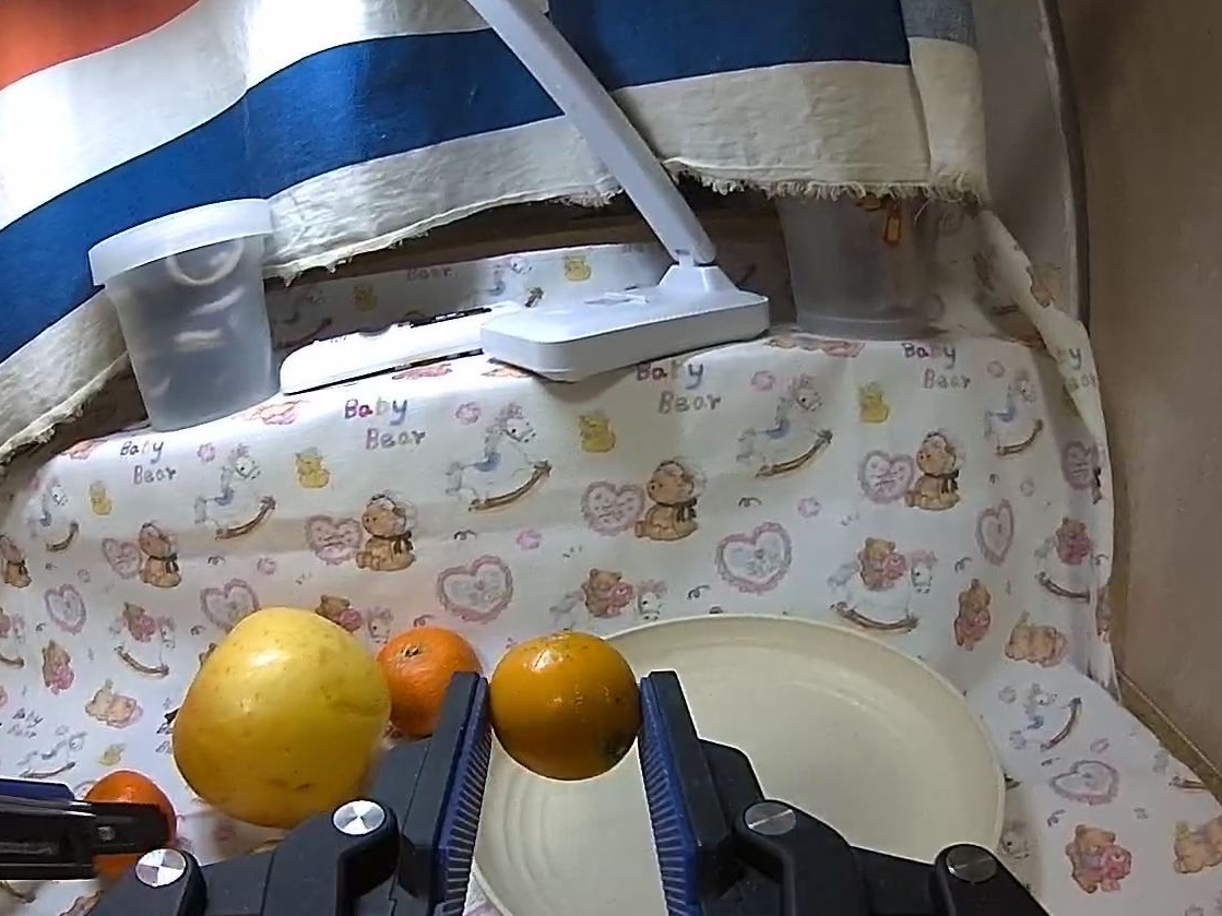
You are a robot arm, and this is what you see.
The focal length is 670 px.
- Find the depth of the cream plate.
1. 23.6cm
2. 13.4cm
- 1.
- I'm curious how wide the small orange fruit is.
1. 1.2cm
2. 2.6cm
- 2.
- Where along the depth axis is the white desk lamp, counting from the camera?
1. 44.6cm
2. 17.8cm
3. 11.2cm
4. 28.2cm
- 4.
